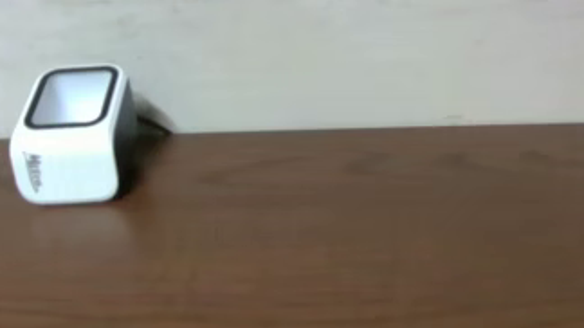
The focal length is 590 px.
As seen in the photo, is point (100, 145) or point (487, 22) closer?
point (100, 145)

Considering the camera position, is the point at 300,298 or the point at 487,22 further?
the point at 487,22

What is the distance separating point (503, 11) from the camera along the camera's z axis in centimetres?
54.8

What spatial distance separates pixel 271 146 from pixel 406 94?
145 millimetres

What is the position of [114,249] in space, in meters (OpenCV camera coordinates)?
(-0.133, 0.065, 0.440)

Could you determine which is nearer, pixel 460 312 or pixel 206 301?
pixel 460 312

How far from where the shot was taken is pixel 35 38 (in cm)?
60.0

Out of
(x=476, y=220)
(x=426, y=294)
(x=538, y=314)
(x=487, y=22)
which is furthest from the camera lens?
(x=487, y=22)

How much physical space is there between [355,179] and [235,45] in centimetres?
18.3

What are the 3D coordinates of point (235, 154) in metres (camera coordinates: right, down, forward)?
(-0.055, -0.009, 0.579)

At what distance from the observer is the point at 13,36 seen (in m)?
0.60

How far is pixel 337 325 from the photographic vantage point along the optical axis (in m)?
0.35

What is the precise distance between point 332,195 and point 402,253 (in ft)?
0.33

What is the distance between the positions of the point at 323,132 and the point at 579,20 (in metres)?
0.26

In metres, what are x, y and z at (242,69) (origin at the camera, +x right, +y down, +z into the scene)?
(-0.049, -0.093, 0.596)

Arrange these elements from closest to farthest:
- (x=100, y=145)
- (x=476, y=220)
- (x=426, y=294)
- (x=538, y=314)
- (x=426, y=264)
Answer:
(x=538, y=314) < (x=426, y=294) < (x=426, y=264) < (x=476, y=220) < (x=100, y=145)

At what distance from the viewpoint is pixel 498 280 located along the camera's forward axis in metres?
0.38

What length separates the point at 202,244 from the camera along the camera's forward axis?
43.9 centimetres

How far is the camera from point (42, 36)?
0.60 metres

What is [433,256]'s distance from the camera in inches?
15.92

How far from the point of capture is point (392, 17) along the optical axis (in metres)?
0.56

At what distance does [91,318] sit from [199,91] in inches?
11.68

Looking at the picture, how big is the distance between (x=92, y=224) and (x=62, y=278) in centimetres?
7.1
